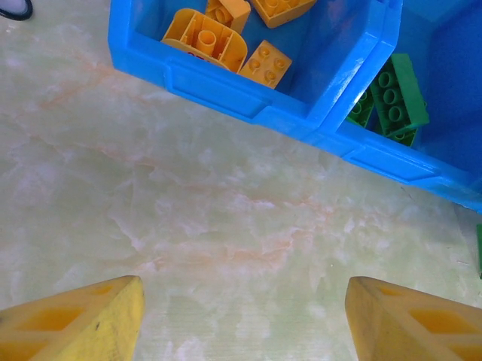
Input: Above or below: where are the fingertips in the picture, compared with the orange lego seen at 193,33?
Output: In the picture, the fingertips are below the orange lego seen at 193,33.
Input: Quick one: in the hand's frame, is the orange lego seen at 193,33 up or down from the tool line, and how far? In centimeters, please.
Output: Shift 6.1 centimeters up.
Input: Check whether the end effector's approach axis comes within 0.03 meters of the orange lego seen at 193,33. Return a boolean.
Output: false
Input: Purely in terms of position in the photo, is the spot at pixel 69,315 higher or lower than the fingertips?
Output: In the photo, the spot at pixel 69,315 appears lower than the fingertips.
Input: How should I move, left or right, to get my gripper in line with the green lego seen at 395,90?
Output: That's right.
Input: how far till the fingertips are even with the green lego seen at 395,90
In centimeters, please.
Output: I'd say 19.4 centimeters.
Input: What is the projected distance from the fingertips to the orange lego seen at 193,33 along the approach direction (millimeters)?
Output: Still 185 millimeters.
